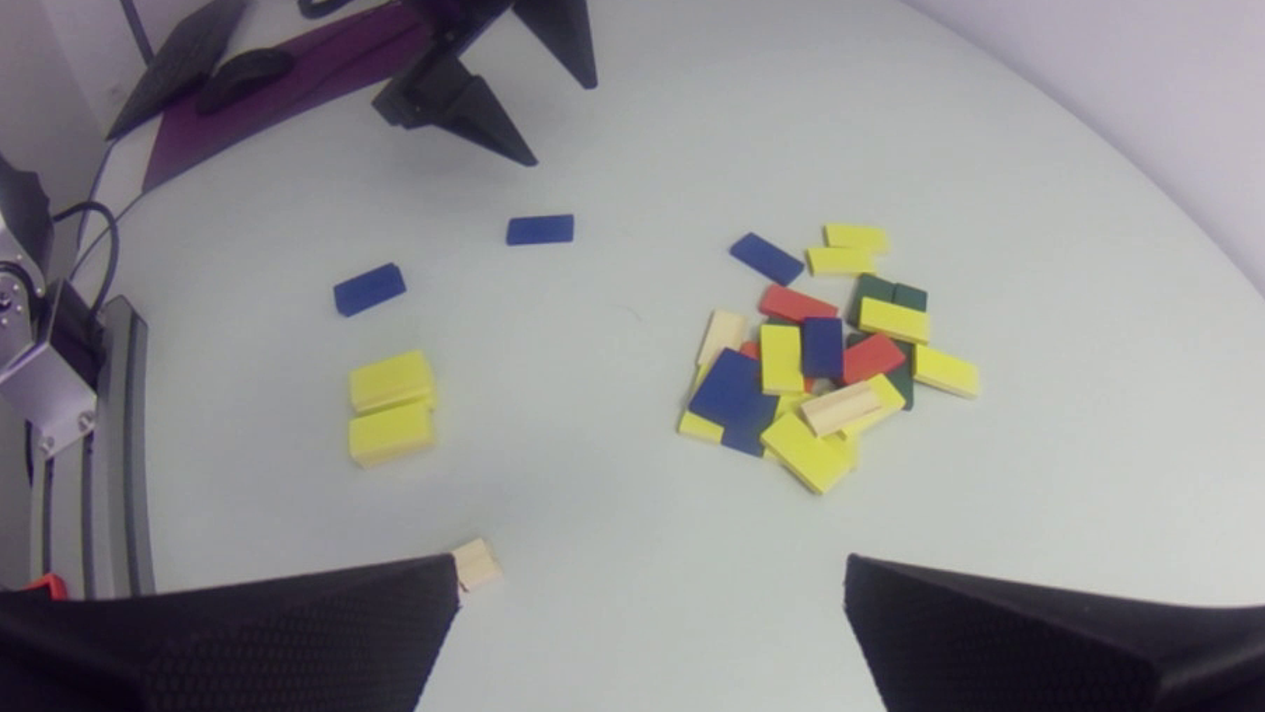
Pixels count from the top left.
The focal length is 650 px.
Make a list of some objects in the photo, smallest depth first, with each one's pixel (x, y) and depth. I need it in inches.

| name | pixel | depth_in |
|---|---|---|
| yellow block | [376, 437] | 11.6 |
| yellow block | [820, 464] | 11.7 |
| yellow block | [406, 377] | 12.1 |
| yellow block | [944, 372] | 13.0 |
| red block | [877, 355] | 13.1 |
| blue block | [821, 338] | 13.1 |
| yellow block | [779, 344] | 13.2 |
| yellow block | [898, 323] | 13.6 |
| blue block | [369, 289] | 14.1 |
| red block | [780, 302] | 14.1 |
| yellow block | [832, 259] | 14.9 |
| blue block | [764, 257] | 15.0 |
| yellow block | [872, 240] | 15.4 |
| blue block | [561, 227] | 15.6 |
| black computer mouse | [243, 74] | 20.3 |

